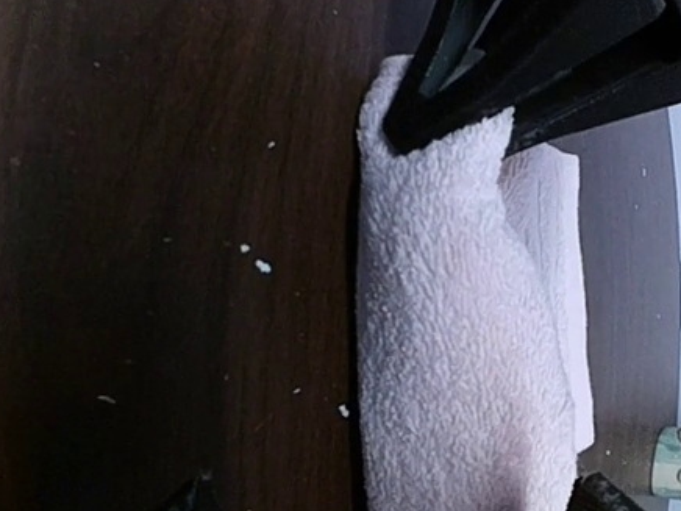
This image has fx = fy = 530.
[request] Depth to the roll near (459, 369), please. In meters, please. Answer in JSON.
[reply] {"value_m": 0.122}
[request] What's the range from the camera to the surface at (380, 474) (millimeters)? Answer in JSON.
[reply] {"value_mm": 135}
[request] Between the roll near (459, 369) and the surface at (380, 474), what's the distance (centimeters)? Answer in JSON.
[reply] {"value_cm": 3.9}
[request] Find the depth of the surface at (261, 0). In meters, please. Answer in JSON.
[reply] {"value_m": 0.135}
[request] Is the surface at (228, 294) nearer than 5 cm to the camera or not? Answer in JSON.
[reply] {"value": false}
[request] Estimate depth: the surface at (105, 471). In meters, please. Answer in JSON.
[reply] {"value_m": 0.102}
